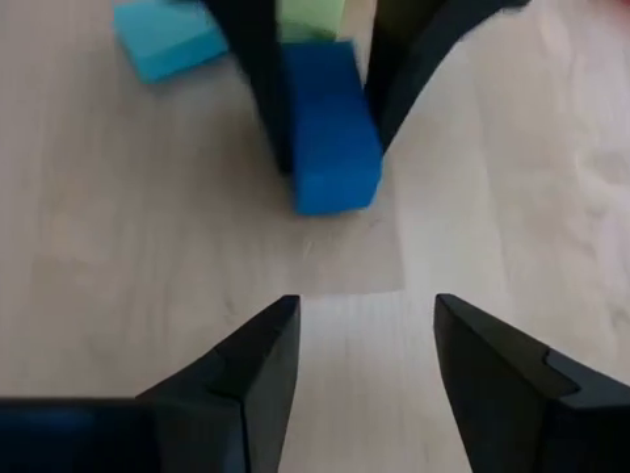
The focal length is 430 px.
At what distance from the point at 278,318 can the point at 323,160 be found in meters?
0.08

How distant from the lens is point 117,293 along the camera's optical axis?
0.16 metres

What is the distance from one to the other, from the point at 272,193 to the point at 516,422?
13.0 cm

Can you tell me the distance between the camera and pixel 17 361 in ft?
0.48

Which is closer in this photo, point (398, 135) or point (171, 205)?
point (171, 205)

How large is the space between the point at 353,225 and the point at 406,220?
0.02 meters

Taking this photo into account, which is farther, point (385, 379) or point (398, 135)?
point (398, 135)

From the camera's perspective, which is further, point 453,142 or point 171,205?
point 453,142

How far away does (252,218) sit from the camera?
17.3cm

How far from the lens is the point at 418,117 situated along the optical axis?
198 millimetres

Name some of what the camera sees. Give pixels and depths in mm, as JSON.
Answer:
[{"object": "green block", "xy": [313, 20], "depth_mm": 187}]

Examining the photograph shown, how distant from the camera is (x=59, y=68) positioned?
0.18 meters

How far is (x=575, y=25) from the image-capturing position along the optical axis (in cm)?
23.0

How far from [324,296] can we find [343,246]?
22mm

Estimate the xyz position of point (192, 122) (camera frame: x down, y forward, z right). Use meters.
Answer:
(-0.048, 0.181, -0.051)

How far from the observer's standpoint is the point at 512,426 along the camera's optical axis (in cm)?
6.9

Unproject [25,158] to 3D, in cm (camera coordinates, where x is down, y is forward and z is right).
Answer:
(-3.0, 16.7, -11.2)

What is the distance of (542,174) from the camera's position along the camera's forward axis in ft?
0.66
